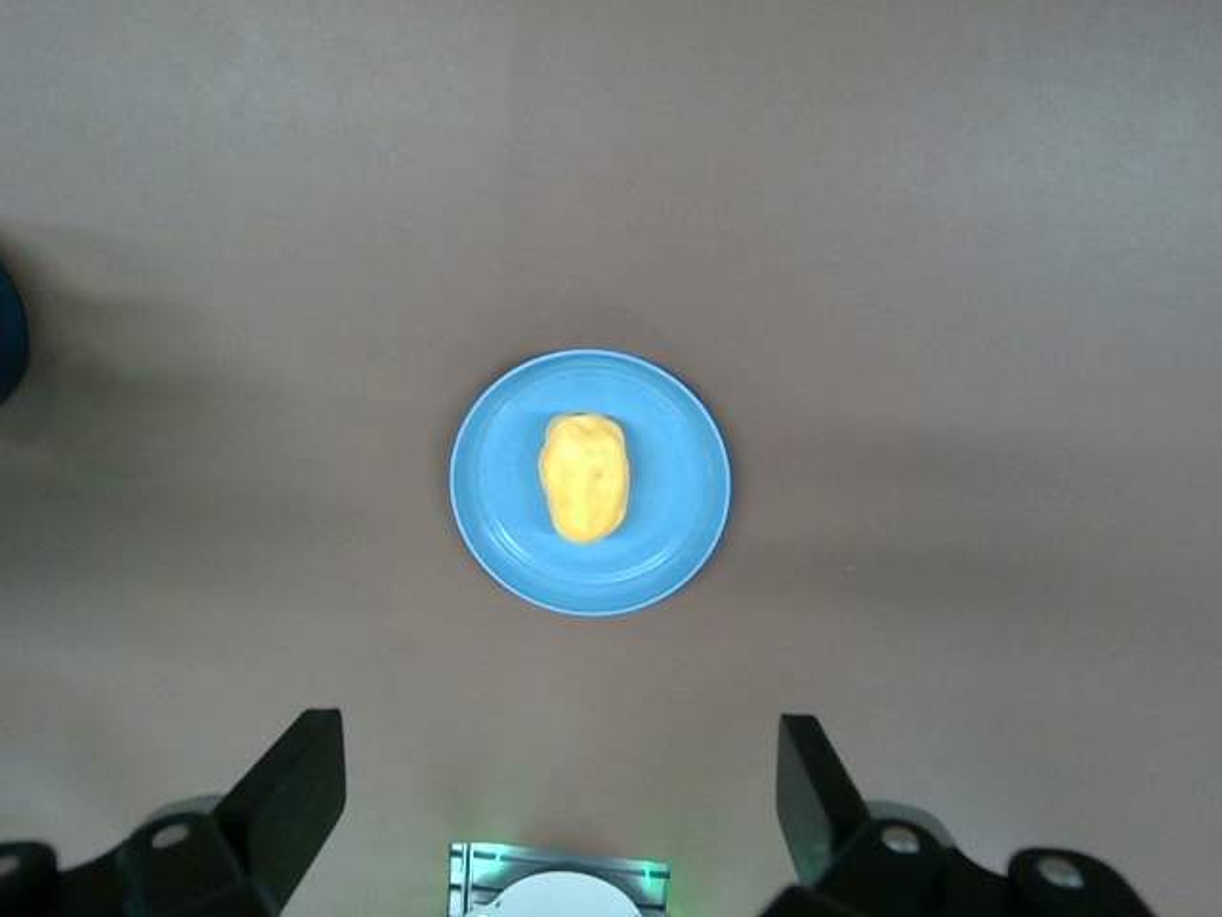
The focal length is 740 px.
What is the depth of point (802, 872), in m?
0.125
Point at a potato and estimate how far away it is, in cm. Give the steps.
Pixel: (583, 459)
Edges: (584, 413), (584, 543)
Size in the image = 543 - 413 = 130 px
Real size ~ 8.9 cm
Depth = focal length * real size / size in the image = 740 * 8.9 / 130 = 50.7 cm
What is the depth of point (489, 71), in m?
0.466
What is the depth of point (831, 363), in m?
0.513
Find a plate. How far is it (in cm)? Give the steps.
Pixel: (669, 533)
Edges: (451, 482), (730, 482)
Size in the image = 730 - 451 = 279 px
Real size ~ 20.0 cm
Depth = focal length * real size / size in the image = 740 * 20.0 / 279 = 53.0 cm
